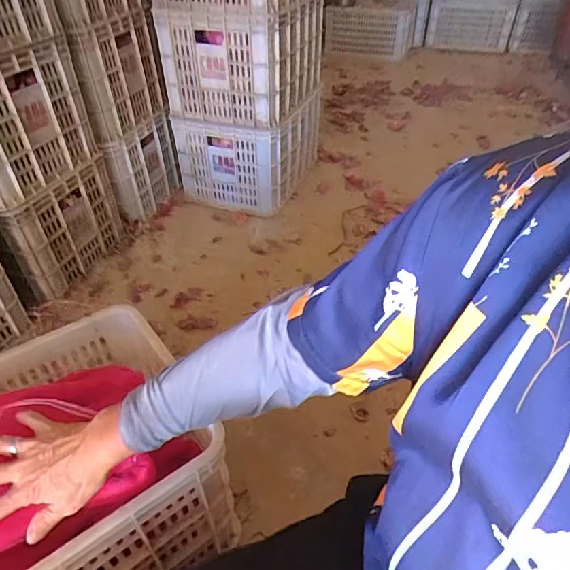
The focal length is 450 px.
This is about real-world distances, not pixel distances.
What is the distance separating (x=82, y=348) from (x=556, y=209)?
75.2cm

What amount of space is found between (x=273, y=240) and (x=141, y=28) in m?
0.810

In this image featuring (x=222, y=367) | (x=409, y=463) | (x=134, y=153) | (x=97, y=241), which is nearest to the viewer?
(x=409, y=463)

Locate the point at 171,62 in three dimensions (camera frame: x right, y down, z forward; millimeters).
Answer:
(-325, -639, 1296)

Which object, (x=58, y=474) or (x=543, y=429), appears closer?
(x=543, y=429)

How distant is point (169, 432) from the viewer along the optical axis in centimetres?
46.2

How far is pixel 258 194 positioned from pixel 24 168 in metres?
0.648

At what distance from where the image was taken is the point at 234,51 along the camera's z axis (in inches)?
45.46

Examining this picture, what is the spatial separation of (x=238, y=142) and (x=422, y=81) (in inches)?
61.52

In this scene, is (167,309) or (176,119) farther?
(176,119)

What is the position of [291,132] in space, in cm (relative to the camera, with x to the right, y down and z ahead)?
(2.0, -46.5, 137.7)

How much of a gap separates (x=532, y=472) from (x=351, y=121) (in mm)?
2070

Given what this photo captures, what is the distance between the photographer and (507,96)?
7.699 ft

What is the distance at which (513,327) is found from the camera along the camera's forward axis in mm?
209

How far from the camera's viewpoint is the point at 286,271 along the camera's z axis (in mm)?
1252

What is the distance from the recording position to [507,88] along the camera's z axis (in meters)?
2.409

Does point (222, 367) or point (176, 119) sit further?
point (176, 119)

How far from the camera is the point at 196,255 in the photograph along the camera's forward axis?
1.367 m

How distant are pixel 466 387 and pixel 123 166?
4.446 feet

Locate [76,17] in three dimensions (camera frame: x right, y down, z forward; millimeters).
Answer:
(-544, -699, 1179)

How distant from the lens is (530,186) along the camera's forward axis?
227 millimetres

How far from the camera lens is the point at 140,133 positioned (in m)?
1.437

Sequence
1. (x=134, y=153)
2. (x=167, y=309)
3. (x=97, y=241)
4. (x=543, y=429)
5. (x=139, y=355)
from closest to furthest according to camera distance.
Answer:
(x=543, y=429) → (x=139, y=355) → (x=167, y=309) → (x=97, y=241) → (x=134, y=153)
